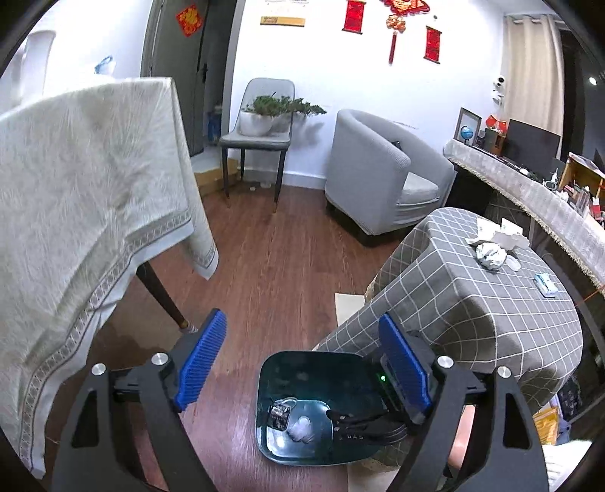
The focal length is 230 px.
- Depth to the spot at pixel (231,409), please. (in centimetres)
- Its depth is about 51.2 centimetres.
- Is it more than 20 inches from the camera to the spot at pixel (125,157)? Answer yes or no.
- no
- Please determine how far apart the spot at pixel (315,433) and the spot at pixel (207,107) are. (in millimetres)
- That's roughly 2927 millimetres.
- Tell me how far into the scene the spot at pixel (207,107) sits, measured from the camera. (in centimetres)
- That's 214.2 centimetres.
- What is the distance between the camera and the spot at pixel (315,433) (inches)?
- Roughly 18.9 inches from the viewpoint.
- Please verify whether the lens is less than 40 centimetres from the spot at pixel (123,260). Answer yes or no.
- yes
